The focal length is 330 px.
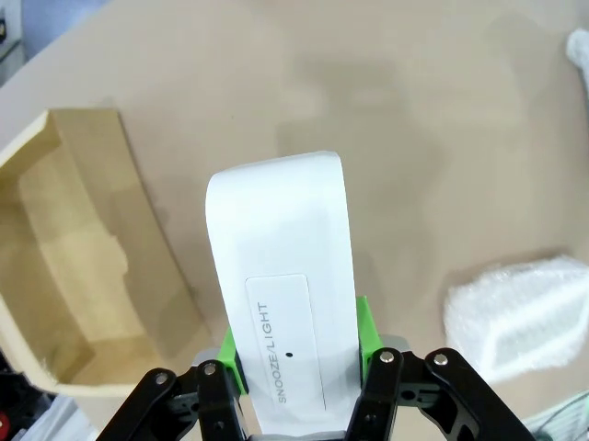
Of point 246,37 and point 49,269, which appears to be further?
point 49,269

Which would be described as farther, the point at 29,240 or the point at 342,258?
the point at 29,240

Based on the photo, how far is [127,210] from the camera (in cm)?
24.6

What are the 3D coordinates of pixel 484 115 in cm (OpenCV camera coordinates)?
(15.3, -9.1, 23.5)

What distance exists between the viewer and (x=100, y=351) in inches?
13.09

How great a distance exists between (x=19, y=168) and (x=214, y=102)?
22.2cm

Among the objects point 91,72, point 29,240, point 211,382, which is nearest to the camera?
point 211,382

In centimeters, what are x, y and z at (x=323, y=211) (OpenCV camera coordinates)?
(0.7, -0.4, 9.9)

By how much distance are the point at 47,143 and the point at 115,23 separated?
12.9 centimetres

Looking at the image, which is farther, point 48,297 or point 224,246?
point 48,297

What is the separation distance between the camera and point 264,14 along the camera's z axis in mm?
231

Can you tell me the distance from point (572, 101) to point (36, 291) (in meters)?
0.591

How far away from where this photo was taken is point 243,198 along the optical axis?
101 millimetres

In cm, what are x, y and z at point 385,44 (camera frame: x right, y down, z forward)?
(6.8, -14.2, 22.9)

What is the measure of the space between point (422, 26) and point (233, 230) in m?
0.232

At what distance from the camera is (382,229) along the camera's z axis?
0.272 metres

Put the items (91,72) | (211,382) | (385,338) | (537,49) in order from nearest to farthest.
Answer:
1. (211,382)
2. (385,338)
3. (537,49)
4. (91,72)

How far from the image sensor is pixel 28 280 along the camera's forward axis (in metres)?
0.289

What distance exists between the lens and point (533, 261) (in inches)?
10.42

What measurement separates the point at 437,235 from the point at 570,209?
14.6cm

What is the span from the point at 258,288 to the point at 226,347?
31 millimetres

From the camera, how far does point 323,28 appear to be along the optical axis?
23.0cm

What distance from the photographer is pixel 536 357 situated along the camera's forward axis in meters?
0.226
